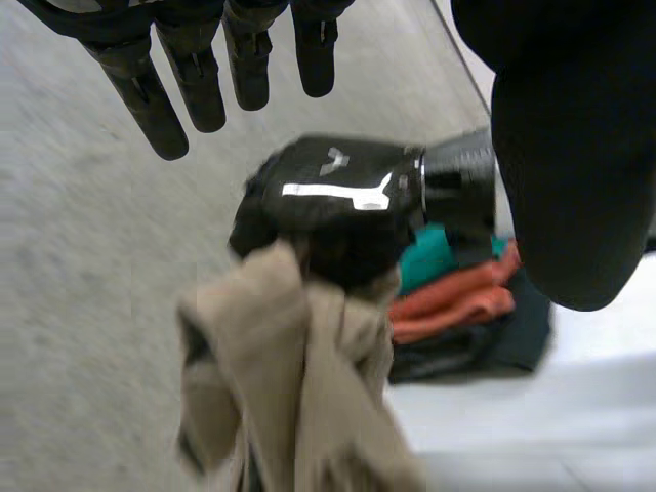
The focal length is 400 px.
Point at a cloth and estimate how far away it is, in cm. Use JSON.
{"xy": [469, 296], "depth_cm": 52.9}
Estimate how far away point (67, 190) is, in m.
0.600
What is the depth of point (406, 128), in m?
1.551
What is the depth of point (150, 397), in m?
0.593
